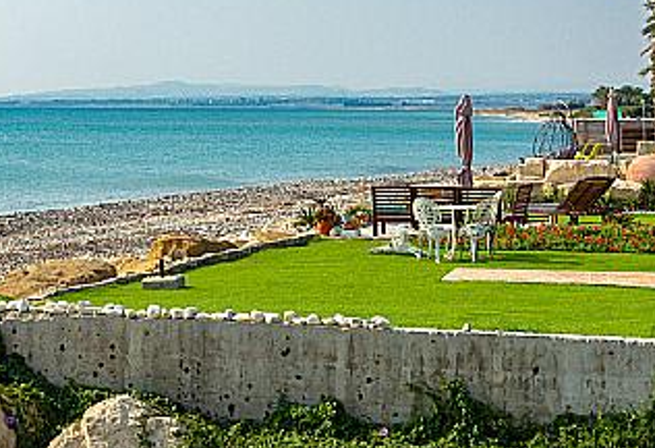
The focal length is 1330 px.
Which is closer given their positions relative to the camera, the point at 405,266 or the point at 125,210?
the point at 405,266

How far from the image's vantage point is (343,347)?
12.4 meters

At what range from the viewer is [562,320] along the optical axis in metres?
12.8

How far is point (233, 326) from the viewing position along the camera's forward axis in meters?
12.7

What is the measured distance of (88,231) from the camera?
1466 inches

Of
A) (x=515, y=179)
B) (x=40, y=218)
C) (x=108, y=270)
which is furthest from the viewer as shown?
(x=40, y=218)

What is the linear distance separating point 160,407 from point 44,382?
1.40 meters

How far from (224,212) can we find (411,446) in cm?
3209

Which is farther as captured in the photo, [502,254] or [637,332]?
[502,254]

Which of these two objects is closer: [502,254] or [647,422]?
[647,422]

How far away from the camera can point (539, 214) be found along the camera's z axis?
2244 cm

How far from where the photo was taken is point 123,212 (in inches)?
1722

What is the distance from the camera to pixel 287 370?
41.3 feet

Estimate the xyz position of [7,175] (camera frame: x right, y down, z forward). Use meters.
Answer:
(-15.76, -2.35, 64.67)

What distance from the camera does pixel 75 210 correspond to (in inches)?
1733

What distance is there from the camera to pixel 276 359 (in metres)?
12.6

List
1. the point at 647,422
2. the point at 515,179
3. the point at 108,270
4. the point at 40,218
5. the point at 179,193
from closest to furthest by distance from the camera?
1. the point at 647,422
2. the point at 108,270
3. the point at 515,179
4. the point at 40,218
5. the point at 179,193

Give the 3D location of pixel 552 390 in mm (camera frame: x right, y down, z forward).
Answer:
(1920, 1427, 11882)

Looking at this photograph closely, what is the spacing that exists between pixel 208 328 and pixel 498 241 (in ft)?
24.6

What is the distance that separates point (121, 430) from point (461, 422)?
2986mm

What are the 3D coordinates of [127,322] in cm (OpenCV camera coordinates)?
(-196, 97, 1305)

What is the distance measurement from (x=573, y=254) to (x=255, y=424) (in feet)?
24.3

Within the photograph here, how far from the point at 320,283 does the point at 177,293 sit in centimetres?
176
